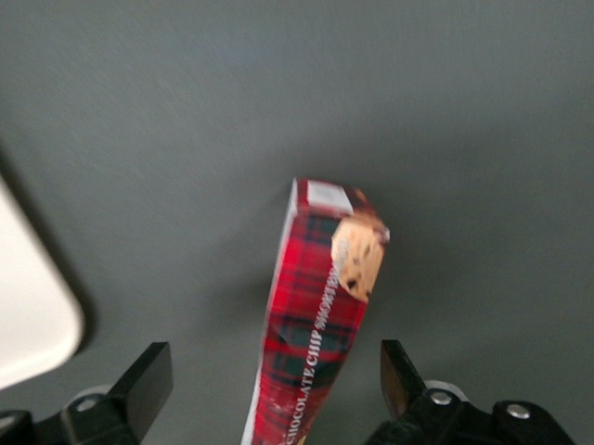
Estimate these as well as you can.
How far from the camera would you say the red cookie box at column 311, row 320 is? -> 16.3cm.
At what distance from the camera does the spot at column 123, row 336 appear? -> 25.0cm.
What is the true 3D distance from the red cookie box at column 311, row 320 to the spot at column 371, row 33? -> 16.8cm.
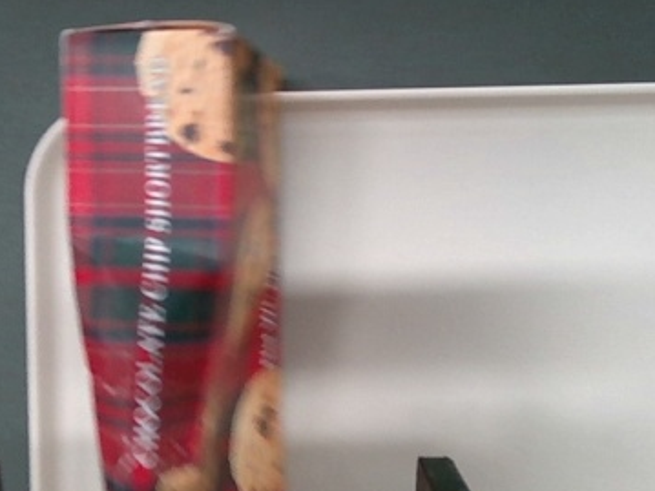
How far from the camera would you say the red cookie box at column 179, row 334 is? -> 15.3cm.
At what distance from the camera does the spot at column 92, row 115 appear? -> 15.2cm.
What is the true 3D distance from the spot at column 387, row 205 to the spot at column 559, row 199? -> 5.9cm.
